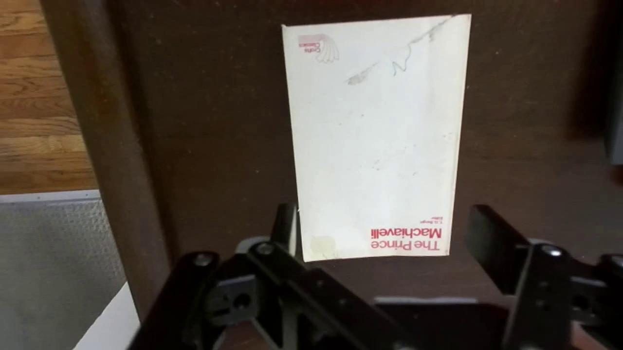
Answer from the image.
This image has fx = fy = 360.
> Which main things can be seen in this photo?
Book, dark brown surface, black gripper fingers, wood floor, grey patch
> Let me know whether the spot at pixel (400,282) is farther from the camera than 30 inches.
no
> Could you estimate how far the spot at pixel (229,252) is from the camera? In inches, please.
12.7 inches
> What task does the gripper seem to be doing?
It seems to be getting ready to pick up the book, with its open fingers on either side.
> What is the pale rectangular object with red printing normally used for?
It is a book, normally used for reading.
